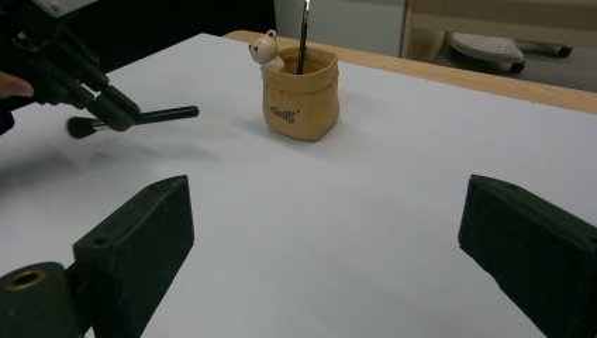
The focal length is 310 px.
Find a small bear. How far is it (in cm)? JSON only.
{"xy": [264, 45], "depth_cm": 28.5}
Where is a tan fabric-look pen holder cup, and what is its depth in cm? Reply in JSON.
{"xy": [302, 104], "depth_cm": 29.8}
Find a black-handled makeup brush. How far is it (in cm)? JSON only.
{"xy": [82, 126], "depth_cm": 32.4}
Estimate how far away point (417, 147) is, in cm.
30.7
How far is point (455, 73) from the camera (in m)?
0.455
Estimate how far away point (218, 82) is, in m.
0.464
